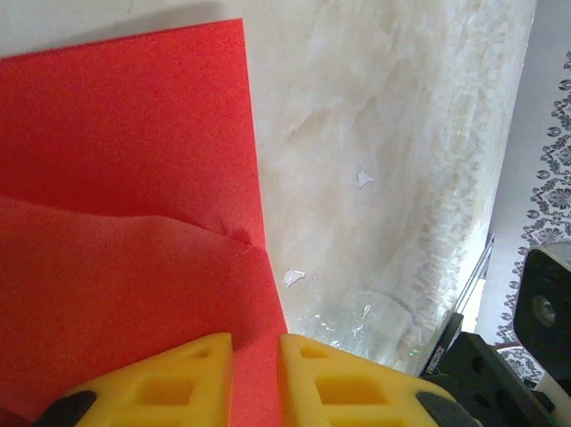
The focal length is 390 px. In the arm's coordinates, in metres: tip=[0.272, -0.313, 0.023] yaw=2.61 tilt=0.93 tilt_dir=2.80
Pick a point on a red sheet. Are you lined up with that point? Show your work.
Red sheet: pixel (133, 125)
Spot straight below the gripper: (239, 345)
Gap right in the picture ≈ -0.023 m
Gap up in the picture ≈ 0.055 m
Picture right, in the arm's axes = (cos(yaw), sin(yaw)) = (cos(2.61), sin(2.61)) = (-0.862, 0.507)
Picture up, in the arm's axes = (-sin(yaw), cos(yaw)) = (-0.507, -0.862)
Move = gap right × picture right + gap up × picture up = -0.023 × (-0.862, 0.507) + 0.055 × (-0.507, -0.862) = (-0.008, -0.059) m
Goal = tip + move = (0.272, -0.313) + (-0.008, -0.059) = (0.264, -0.372) m
Distance to move = √((-0.008)² + (-0.059)²) = 0.060 m
Lined up (within 0.02 m)? 0.060 ≥ 0.02, so no
